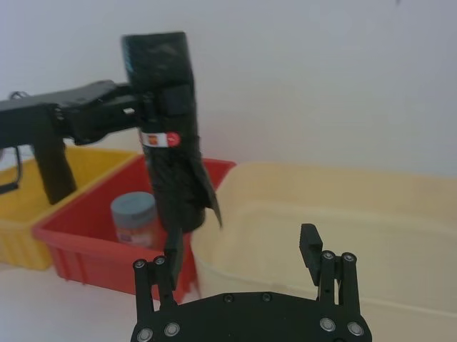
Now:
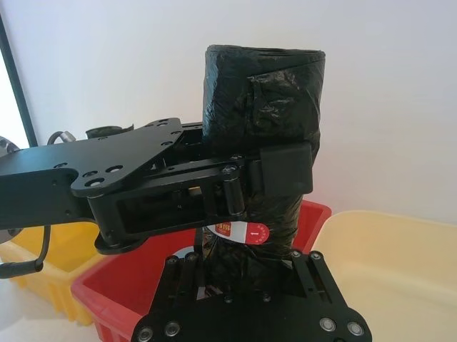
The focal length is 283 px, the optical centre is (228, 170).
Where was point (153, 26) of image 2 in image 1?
[72, 13]
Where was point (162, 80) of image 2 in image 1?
[85, 64]
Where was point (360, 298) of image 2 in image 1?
[258, 222]
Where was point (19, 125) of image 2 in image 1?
out of view
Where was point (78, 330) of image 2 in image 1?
[36, 273]
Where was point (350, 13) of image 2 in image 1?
[239, 13]
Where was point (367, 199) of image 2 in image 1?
[264, 156]
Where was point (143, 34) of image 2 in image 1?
[62, 20]
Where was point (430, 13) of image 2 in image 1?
[291, 18]
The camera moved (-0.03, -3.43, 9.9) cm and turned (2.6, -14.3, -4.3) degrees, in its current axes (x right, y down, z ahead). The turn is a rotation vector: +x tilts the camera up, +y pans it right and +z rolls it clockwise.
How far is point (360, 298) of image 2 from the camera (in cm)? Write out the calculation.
In image 1: (258, 222)
Lens distortion: small
With the camera's turn undone = (258, 222) rotated by (-2.6, 14.3, 4.3) degrees = (329, 244)
Disparity in y = 244 − 298 = -54 px
Pixels from centre = 244 − 170 = 74 px
Depth = (focal length × move down − pixels from centre × move ahead) / disparity = (283 × (-3.43) − 74 × 9.9) / (-54) = (-970.69 − 732.6) / (-54) = -1703.29 / (-54) = 31.5 cm
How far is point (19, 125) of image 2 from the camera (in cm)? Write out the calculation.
In image 1: out of view, so can't triangulate
Estimated depth ≈ 76.7 cm
